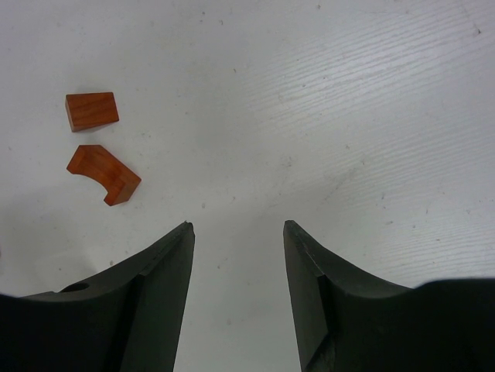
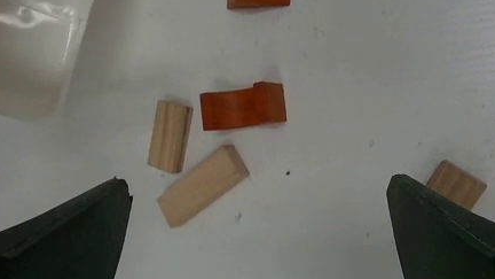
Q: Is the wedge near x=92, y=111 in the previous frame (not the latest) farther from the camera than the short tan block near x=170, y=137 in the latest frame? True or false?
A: false
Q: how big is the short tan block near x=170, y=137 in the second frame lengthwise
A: 61 millimetres
